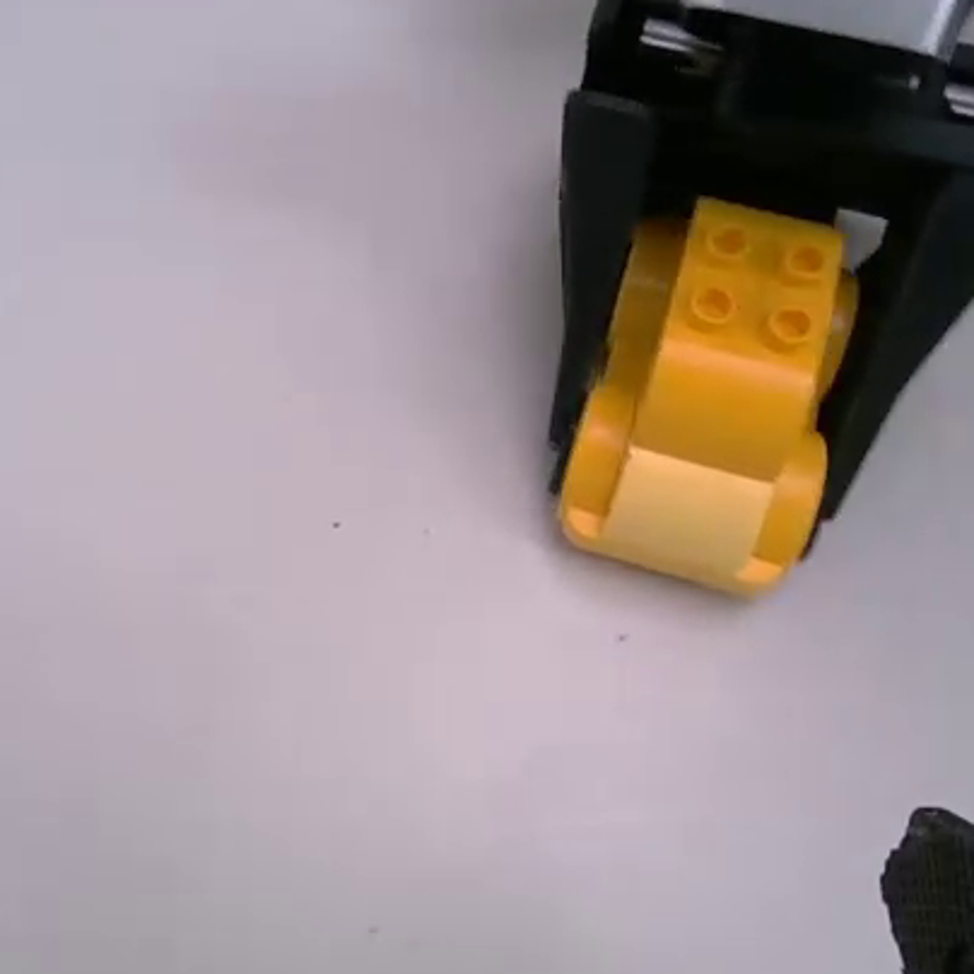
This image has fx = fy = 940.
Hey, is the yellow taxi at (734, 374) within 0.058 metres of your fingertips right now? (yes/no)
no

